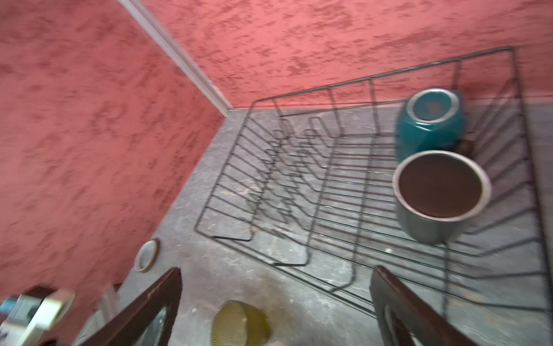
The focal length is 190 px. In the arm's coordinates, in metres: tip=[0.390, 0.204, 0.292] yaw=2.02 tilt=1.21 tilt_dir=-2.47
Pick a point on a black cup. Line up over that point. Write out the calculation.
Black cup: at (440, 192)
Where the gripper would land: (369, 316)
Offset right in the picture ≈ 0.119 m
Offset up in the picture ≈ 0.090 m
Picture right, in the arm's axes = (cos(yaw), sin(yaw)) = (cos(2.02), sin(2.02)) = (-0.434, 0.901)
Picture up, in the arm's axes = (-sin(yaw), cos(yaw)) = (-0.901, -0.434)
Move = offset right · picture right + offset up · picture up = 0.119 · (-0.434, 0.901) + 0.090 · (-0.901, -0.434) = (-0.133, 0.068) m
Goal = tip + move = (0.390, 0.204) + (-0.133, 0.068) = (0.257, 0.272) m
Length of the move = √((-0.133)² + 0.068²) = 0.149 m
Already lined up (within 0.02 m)? 0.149 ≥ 0.02, so no
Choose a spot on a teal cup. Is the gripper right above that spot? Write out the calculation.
Teal cup: at (431, 122)
Where the gripper would land: (369, 316)
Offset right in the picture ≈ 0.143 m
Offset up in the picture ≈ 0.162 m
Picture right, in the arm's axes = (cos(yaw), sin(yaw)) = (cos(2.02), sin(2.02)) = (-0.434, 0.901)
Picture up, in the arm's axes = (-sin(yaw), cos(yaw)) = (-0.901, -0.434)
Move = offset right · picture right + offset up · picture up = 0.143 · (-0.434, 0.901) + 0.162 · (-0.901, -0.434) = (-0.208, 0.059) m
Goal = tip + move = (0.390, 0.204) + (-0.208, 0.059) = (0.182, 0.263) m
Length of the move = √((-0.208)² + 0.059²) = 0.216 m
Lined up (within 0.02 m)? 0.216 ≥ 0.02, so no
